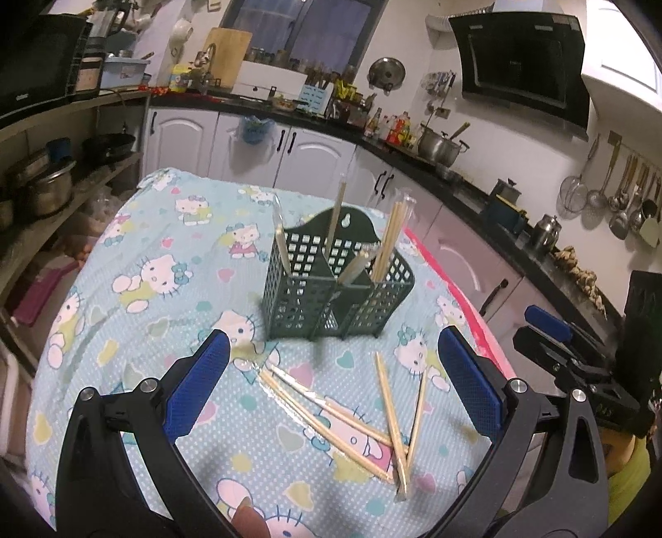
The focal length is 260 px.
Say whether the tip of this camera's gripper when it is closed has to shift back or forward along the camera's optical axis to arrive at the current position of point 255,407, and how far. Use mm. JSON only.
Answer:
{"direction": "forward", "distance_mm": 96}

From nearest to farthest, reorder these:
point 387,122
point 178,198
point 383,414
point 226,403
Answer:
point 226,403, point 383,414, point 178,198, point 387,122

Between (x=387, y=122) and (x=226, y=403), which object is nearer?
(x=226, y=403)

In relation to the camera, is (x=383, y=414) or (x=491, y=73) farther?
(x=491, y=73)

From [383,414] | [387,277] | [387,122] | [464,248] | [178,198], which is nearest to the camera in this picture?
[383,414]

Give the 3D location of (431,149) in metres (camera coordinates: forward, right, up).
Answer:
(1.146, 0.520, 0.590)

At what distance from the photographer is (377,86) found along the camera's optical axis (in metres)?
1.641

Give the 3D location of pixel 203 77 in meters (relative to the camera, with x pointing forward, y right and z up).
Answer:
(1.178, -0.828, 1.218)

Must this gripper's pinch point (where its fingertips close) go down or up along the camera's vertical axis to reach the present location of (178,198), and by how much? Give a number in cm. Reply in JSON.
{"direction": "up", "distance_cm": 18.3}

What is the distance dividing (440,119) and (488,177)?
651 millimetres

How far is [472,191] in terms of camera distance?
1198mm

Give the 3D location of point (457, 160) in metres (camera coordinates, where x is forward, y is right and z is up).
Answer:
(1.358, 0.793, 0.642)

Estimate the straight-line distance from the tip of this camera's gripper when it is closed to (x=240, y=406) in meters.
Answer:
0.171

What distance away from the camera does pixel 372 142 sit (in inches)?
51.81

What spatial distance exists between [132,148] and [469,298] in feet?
5.597

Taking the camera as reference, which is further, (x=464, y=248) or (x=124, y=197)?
(x=124, y=197)

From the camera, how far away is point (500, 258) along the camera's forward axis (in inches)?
22.76

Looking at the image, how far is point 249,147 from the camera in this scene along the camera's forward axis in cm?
125.5

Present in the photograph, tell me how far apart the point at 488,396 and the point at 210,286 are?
356 millimetres

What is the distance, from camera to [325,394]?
268 millimetres

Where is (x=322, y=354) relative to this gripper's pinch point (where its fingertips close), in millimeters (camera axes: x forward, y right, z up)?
(184, -11, -81)

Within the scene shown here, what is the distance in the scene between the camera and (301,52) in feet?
4.696

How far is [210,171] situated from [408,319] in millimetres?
1329

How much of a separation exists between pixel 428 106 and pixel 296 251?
1.906 metres

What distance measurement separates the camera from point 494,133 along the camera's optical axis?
3.576ft

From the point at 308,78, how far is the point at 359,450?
2.055 m

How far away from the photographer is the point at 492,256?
1.981 feet
